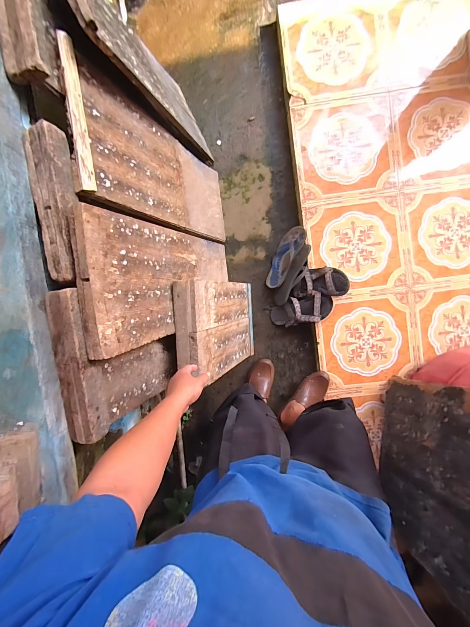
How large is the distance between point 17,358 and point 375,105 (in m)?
1.459

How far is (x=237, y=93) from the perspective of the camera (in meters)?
1.208

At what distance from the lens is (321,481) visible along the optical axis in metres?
0.485

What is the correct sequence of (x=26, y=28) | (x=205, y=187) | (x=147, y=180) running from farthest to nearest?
(x=205, y=187) > (x=147, y=180) > (x=26, y=28)

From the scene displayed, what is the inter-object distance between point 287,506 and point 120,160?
0.764m

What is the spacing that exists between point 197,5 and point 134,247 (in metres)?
1.244

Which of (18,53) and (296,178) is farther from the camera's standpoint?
(296,178)

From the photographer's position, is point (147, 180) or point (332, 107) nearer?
point (147, 180)

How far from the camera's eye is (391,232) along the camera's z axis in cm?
115.5

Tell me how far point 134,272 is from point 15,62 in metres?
0.412

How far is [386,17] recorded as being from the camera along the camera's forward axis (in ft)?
3.628

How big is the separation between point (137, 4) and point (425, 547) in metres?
2.050

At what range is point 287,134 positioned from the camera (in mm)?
1171

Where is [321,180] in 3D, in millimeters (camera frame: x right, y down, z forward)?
(354, -546, 1153)

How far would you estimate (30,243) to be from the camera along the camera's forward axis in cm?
53.1

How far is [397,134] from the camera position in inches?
44.76

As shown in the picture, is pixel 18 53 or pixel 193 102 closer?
pixel 18 53

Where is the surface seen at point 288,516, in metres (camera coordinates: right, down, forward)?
(0.061, 0.231, 0.319)

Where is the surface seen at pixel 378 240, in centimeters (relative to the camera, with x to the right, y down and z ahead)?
(59.4, -30.2, 116.4)

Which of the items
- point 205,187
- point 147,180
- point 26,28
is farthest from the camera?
point 205,187

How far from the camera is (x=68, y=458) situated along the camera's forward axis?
1.818ft

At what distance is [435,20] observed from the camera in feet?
3.664

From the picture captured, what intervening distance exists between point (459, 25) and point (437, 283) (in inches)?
40.75
